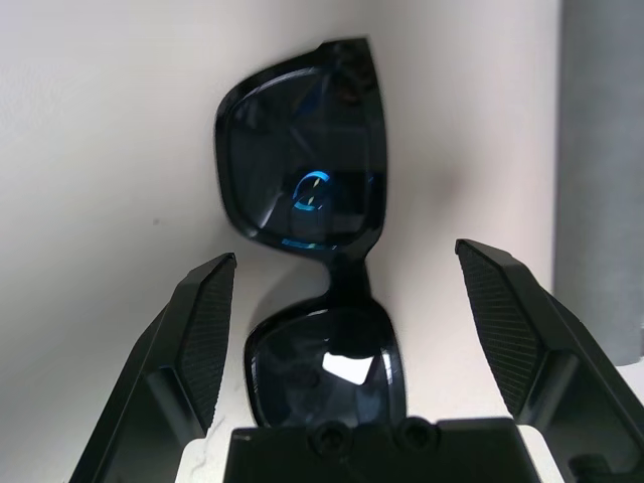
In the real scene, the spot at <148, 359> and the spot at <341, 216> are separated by 0.071 meters, point to point.
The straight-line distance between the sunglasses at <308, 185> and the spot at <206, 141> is 0.038 meters.
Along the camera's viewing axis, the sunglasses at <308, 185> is 0.127 meters out.
